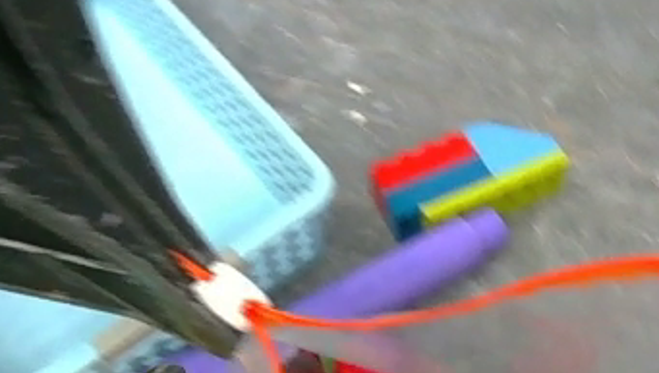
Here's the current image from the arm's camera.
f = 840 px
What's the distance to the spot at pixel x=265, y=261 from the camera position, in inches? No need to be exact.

18 in.

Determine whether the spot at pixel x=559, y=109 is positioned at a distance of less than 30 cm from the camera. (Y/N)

N.

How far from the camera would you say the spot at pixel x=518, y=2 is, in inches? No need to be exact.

24 in.

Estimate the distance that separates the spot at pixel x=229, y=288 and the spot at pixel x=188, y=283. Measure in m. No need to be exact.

0.01 m.

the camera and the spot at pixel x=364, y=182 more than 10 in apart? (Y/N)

Y.

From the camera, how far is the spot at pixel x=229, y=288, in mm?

204 mm.

